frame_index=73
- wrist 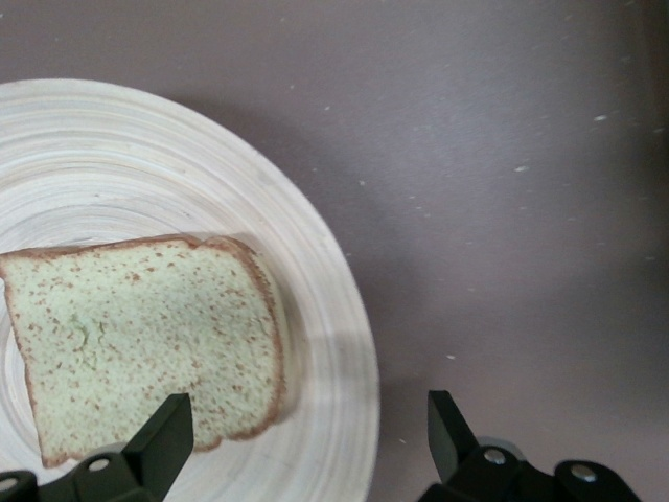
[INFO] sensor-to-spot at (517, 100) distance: 8.2 inches.
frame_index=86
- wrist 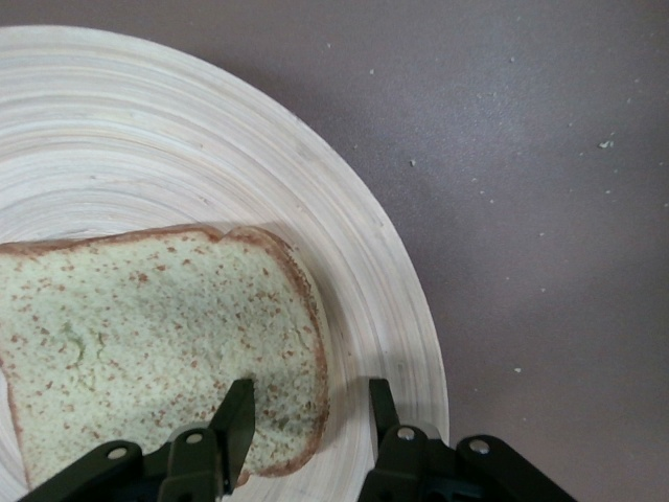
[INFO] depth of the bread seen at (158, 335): 6.2 inches.
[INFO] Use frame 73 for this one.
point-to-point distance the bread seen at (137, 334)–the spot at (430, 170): 6.7 inches.
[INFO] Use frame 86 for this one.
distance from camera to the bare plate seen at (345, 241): 5.8 inches.
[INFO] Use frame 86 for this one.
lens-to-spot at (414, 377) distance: 5.9 inches.
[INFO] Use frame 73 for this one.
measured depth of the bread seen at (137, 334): 7.8 inches.
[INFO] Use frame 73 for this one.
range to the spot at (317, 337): 7.5 inches.
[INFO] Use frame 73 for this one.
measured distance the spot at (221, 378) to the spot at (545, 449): 7.0 inches.
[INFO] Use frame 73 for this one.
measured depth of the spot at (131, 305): 7.7 inches.
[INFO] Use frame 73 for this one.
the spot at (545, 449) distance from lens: 8.7 inches.
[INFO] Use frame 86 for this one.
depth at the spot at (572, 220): 7.0 inches.
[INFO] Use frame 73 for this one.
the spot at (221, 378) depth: 7.7 inches.
